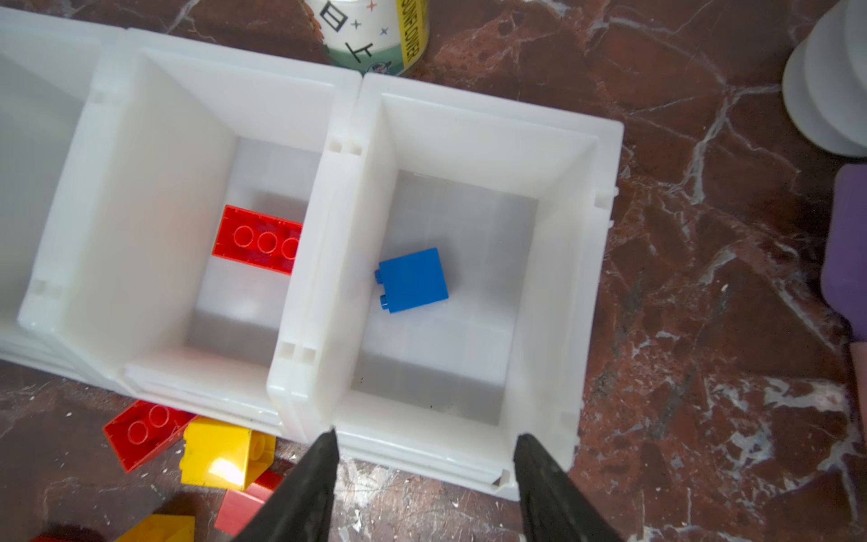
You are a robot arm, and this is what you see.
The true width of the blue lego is 1.5 inches.
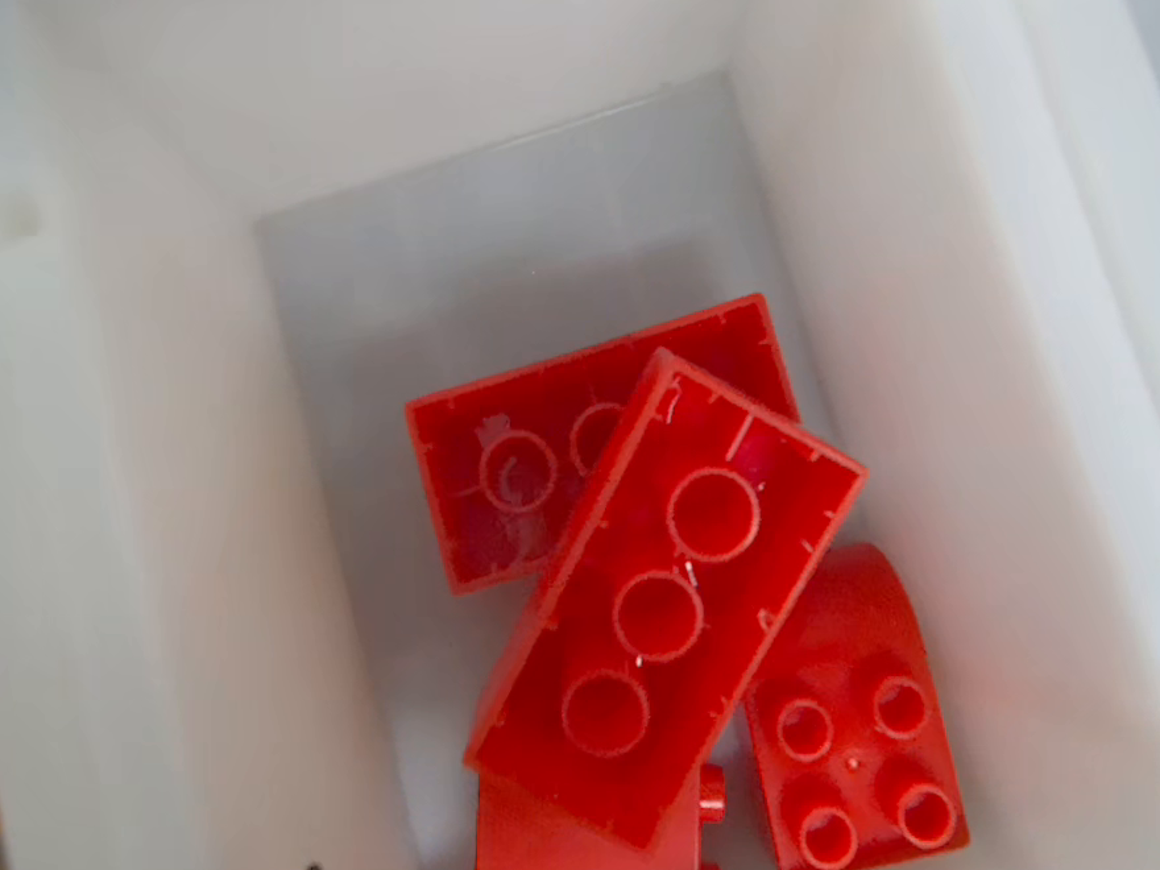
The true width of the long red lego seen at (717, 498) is 1.3 inches.
